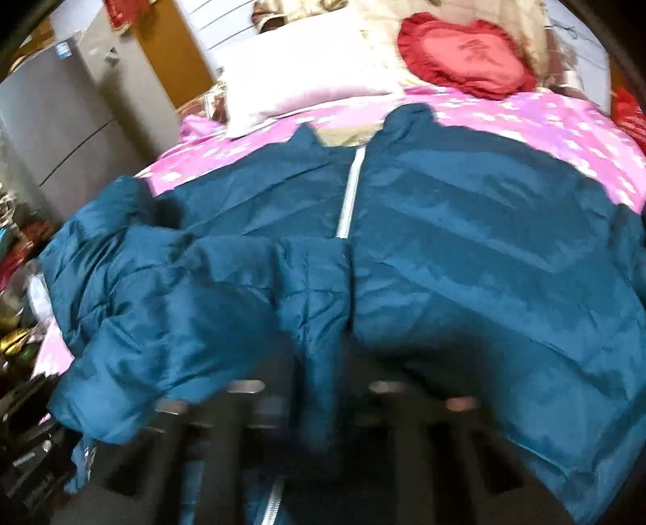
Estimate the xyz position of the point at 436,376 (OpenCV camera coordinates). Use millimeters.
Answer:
(59, 48, 100)

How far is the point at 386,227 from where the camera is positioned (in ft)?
0.544

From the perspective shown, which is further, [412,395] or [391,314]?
[391,314]

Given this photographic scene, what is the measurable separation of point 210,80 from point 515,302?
125.7 centimetres

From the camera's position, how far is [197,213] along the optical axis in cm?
25.6

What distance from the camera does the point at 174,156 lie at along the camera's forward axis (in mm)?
555

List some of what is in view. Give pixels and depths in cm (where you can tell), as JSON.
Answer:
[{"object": "grey cabinet", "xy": [60, 120]}, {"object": "jacket", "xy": [484, 250], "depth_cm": 12.7}]

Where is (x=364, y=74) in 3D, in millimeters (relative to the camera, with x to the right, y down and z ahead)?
(119, -453, 412)

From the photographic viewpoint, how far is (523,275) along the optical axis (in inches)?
4.20

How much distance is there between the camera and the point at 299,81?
0.427 m

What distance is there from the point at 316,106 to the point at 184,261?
49.4cm

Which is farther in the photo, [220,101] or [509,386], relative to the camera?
[220,101]

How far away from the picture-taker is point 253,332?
4.93 inches

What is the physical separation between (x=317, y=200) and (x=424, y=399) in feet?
0.572

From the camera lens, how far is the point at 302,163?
0.239 meters

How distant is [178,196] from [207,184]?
5.7 centimetres

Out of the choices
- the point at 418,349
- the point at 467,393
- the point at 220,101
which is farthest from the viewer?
the point at 220,101

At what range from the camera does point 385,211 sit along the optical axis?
0.175 metres
